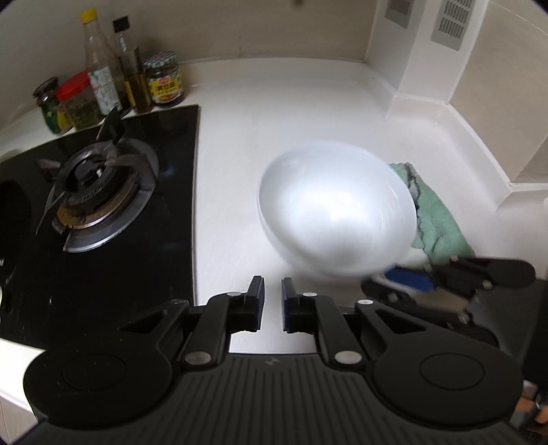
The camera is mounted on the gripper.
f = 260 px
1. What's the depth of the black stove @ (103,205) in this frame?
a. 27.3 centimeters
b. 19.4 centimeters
a
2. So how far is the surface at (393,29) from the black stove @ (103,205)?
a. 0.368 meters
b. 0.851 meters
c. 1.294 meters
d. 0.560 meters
d
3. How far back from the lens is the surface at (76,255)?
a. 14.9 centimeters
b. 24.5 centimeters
b
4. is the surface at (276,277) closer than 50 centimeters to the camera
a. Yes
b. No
a
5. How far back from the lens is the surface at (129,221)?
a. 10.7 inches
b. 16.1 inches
a
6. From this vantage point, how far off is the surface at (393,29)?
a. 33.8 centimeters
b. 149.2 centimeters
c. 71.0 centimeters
a
